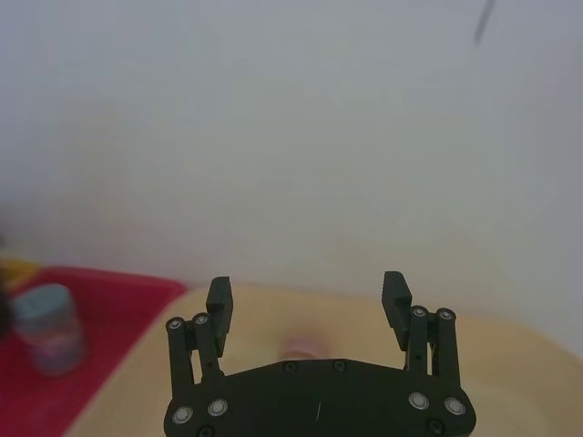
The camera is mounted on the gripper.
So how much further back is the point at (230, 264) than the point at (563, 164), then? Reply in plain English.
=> The point at (230, 264) is farther from the camera than the point at (563, 164) by 10.2 cm.
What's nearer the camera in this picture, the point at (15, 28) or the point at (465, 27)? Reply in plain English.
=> From the camera's viewpoint, the closer of the point at (15, 28) and the point at (465, 27) is the point at (465, 27).
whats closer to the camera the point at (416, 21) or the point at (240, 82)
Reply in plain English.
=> Looking at the point at (416, 21) and the point at (240, 82), the camera sits closer to the point at (416, 21).
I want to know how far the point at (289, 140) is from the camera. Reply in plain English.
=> The camera is separated from the point at (289, 140) by 29.9 cm.
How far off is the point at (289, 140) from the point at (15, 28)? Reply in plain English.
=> Measured point to point, the point at (15, 28) and the point at (289, 140) are 24.9 cm apart.
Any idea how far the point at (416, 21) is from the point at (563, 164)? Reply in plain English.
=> Measured in 3D, the distance from the point at (416, 21) to the point at (563, 164) is 15.3 cm.
